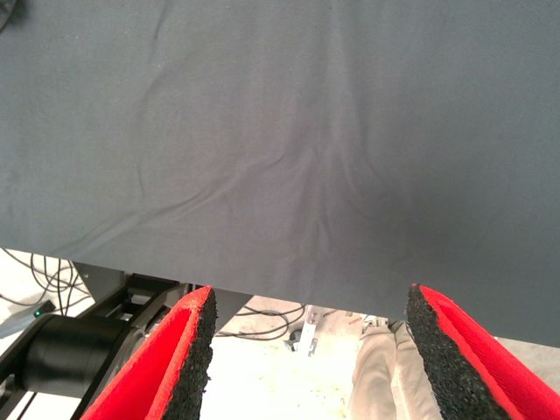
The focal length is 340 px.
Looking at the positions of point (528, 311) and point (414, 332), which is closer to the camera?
point (414, 332)

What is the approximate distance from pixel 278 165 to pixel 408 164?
10.7 cm

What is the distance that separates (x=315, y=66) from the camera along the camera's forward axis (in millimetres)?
252

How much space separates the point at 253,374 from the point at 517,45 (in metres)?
1.586

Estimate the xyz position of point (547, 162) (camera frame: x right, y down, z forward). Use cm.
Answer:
(22.0, -4.5, 27.6)

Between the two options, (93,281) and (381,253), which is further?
(93,281)

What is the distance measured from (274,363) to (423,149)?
4.743 feet

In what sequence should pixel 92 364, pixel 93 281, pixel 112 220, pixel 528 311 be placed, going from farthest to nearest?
pixel 93 281 → pixel 92 364 → pixel 528 311 → pixel 112 220

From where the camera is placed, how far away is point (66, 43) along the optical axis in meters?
0.249

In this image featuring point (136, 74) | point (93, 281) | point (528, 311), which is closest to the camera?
point (136, 74)

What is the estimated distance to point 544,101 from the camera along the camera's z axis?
0.258 meters

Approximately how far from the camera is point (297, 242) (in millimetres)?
309

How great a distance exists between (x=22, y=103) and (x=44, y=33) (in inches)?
2.30

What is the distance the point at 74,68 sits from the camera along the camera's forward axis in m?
0.256

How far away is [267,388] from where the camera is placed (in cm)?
157.5

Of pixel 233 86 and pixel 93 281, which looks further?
pixel 93 281

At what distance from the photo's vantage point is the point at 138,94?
0.860 ft

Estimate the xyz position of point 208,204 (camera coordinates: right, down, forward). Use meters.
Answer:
(-0.065, -0.011, 0.297)

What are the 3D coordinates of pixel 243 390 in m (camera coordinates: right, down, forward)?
(-0.183, 0.822, 1.582)

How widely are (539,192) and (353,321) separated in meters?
1.228

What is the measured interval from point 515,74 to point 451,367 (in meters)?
0.267

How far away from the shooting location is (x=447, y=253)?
0.309 m

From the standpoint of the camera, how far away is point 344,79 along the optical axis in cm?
25.5
